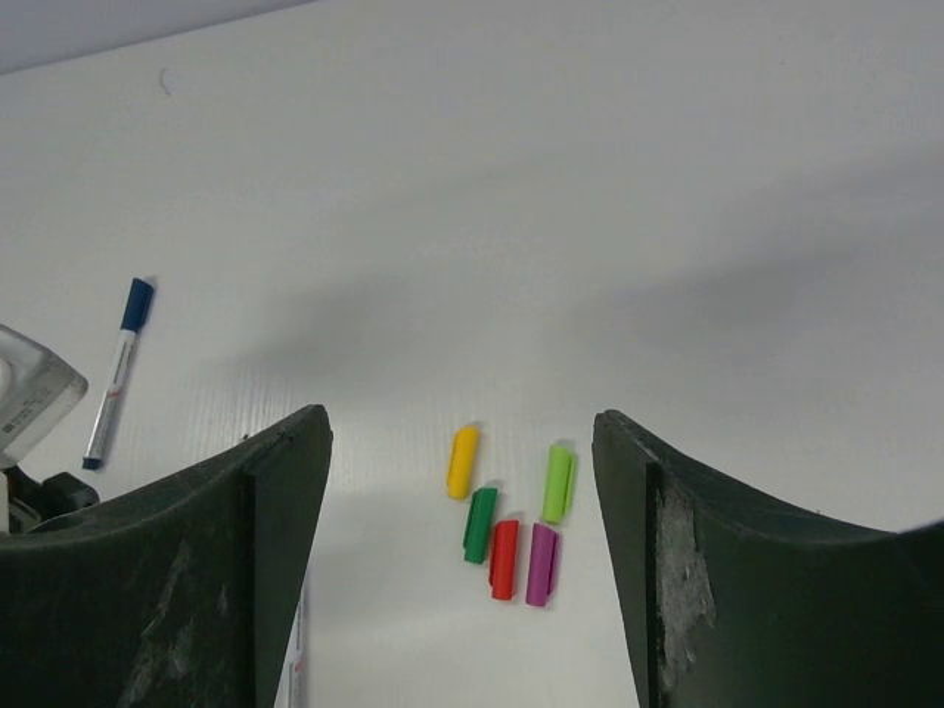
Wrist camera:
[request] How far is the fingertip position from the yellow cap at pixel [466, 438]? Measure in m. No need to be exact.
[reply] 0.19
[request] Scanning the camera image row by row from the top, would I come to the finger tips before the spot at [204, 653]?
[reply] yes
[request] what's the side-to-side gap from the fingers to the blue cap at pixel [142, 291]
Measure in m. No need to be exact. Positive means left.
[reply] +0.25
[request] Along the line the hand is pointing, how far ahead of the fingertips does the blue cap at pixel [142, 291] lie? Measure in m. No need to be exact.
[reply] 0.22
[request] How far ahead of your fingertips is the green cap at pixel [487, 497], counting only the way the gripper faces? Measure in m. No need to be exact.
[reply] 0.06
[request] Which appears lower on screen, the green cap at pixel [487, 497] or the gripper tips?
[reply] the green cap at pixel [487, 497]
